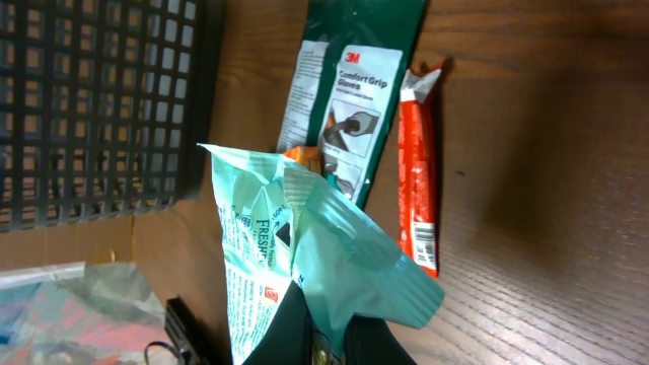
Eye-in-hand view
The little barcode is staying where it is; to get the pale teal packet there, must it go farther from the camera or closer to it?
Answer: farther
hey, is the little barcode to the right of the gripper right now? Answer yes or no.
Answer: yes
